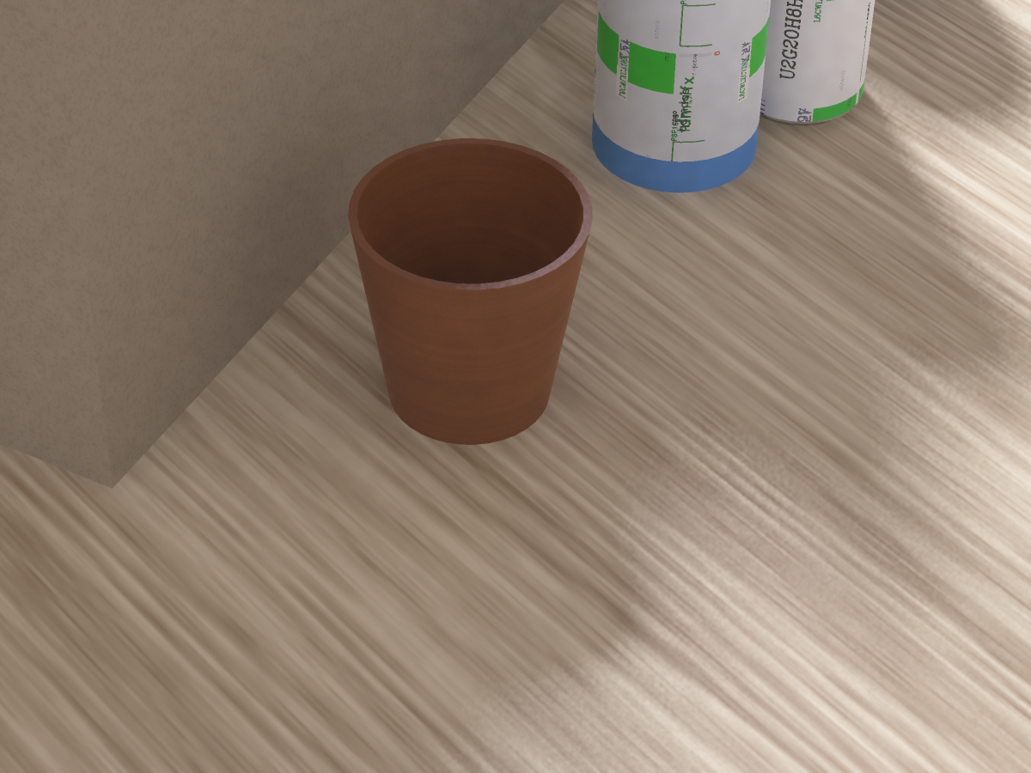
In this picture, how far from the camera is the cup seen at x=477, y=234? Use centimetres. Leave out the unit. 92.9
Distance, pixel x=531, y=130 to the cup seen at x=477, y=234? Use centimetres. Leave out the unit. 13.1
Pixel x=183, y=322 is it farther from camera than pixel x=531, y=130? no
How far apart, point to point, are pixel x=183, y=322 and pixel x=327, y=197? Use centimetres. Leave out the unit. 9.5
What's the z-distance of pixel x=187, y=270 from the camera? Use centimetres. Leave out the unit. 89.2
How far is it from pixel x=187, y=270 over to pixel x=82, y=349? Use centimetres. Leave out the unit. 5.4
